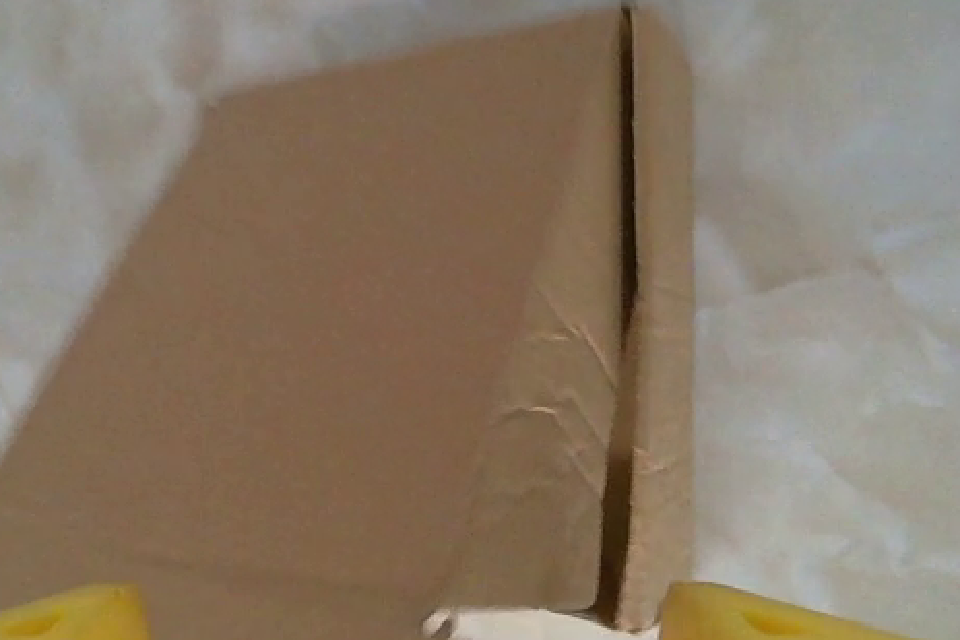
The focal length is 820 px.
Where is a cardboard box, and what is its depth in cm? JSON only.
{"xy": [323, 422], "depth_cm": 16.8}
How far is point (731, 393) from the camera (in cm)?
22.7
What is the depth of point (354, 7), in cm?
31.0
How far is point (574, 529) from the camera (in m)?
0.168
